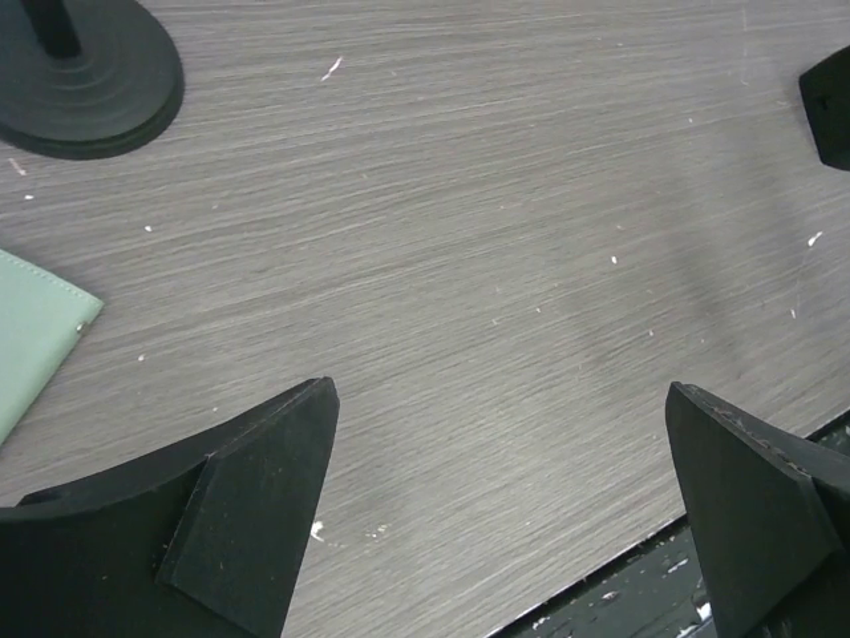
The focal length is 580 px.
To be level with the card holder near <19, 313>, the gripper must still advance 9.6 centimeters.
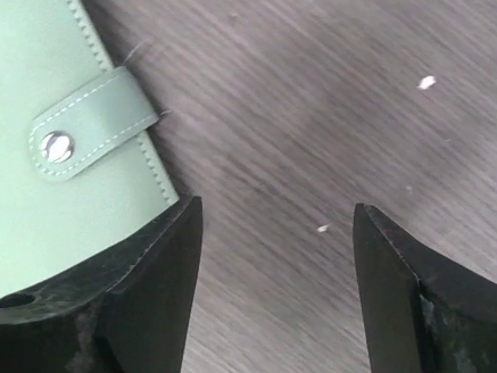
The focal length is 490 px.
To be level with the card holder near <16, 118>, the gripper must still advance 2.7 centimeters.
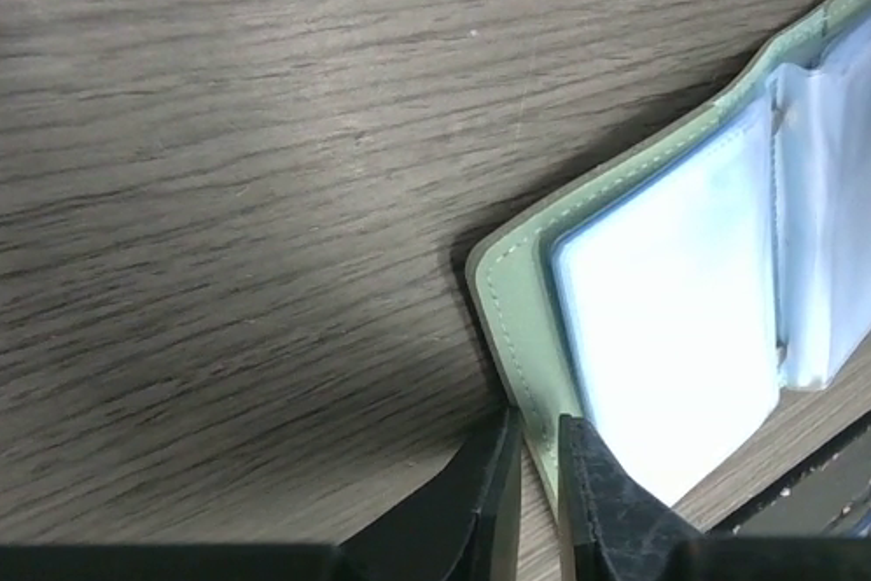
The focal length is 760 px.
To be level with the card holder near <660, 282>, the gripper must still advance 2.6 centimeters.
